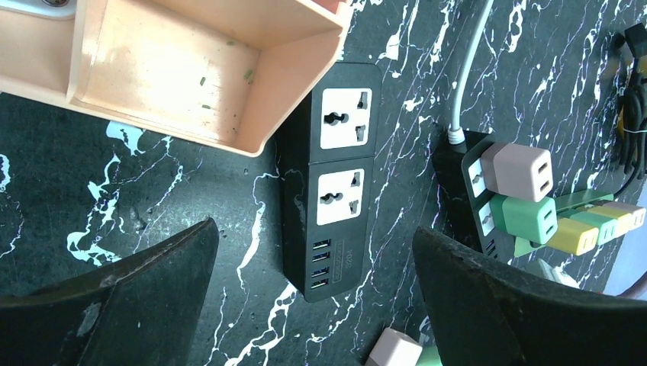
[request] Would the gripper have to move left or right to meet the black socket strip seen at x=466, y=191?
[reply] right
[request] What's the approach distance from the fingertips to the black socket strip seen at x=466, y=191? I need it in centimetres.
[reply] 10.0 centimetres
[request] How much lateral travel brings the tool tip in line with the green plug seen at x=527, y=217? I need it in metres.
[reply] 0.183 metres right
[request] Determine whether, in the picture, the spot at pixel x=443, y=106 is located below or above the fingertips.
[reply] above
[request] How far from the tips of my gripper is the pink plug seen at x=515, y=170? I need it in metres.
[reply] 0.197 metres
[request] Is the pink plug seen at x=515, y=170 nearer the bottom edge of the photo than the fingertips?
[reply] no
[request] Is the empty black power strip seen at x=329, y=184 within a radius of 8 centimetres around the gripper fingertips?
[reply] yes
